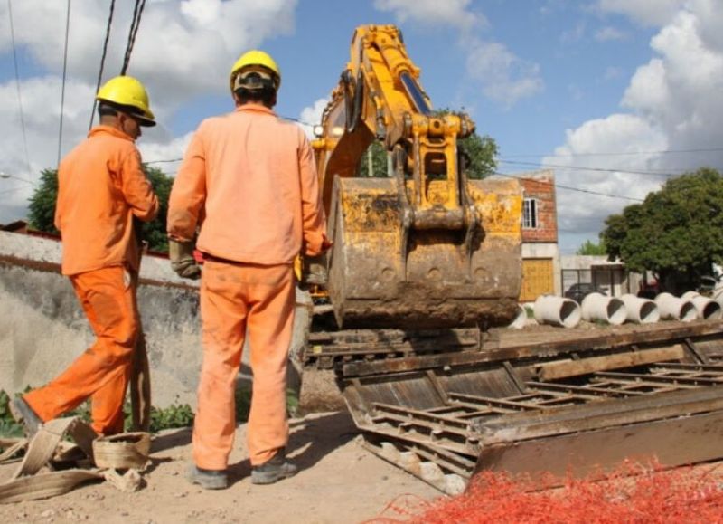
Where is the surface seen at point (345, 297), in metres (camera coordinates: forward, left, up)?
(5.36, 0.10, -0.23)

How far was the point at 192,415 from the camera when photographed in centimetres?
618

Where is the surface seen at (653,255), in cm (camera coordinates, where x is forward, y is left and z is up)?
(3428, -1225, 27)

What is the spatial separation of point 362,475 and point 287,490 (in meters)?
0.44

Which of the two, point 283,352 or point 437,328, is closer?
point 283,352

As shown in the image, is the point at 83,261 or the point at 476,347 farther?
the point at 476,347

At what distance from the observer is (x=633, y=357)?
6.16m

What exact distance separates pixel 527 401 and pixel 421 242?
4.04 feet

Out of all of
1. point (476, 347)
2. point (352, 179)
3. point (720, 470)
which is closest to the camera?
point (720, 470)

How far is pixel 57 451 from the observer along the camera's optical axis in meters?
4.16

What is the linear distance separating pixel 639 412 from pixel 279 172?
2.08 metres

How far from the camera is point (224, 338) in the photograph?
4.07 m

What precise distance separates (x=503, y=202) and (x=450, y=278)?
66 cm

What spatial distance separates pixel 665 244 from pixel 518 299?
101ft

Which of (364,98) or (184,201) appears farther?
(364,98)

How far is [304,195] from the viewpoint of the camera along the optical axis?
429cm

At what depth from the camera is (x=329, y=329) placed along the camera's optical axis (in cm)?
754

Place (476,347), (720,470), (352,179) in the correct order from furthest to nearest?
1. (476,347)
2. (352,179)
3. (720,470)

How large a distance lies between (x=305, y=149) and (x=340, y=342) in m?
2.79

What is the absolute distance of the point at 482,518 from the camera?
2.91 meters

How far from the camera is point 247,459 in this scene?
4602mm

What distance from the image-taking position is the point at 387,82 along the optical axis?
262 inches

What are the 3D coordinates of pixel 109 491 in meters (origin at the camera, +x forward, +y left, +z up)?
(3.88, 1.19, -1.09)
